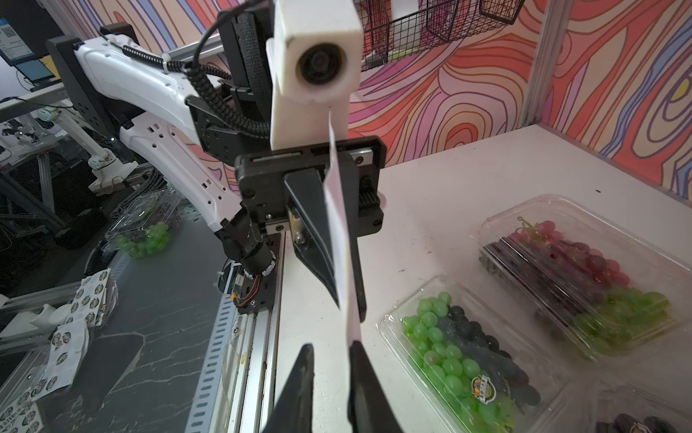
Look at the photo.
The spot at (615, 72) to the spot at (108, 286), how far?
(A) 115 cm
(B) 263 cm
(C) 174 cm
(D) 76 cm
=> (A) 115 cm
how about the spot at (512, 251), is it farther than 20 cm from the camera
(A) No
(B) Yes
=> (B) Yes
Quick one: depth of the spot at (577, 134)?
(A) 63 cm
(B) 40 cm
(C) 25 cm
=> (A) 63 cm
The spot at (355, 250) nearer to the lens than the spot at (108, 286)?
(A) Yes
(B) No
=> (A) Yes
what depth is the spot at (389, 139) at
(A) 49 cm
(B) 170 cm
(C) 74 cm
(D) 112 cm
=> (C) 74 cm
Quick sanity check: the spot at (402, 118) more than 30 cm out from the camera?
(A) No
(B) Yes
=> (B) Yes
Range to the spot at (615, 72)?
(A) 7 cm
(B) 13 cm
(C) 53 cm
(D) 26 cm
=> (C) 53 cm
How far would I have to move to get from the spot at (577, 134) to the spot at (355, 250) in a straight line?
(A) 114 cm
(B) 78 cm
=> (B) 78 cm
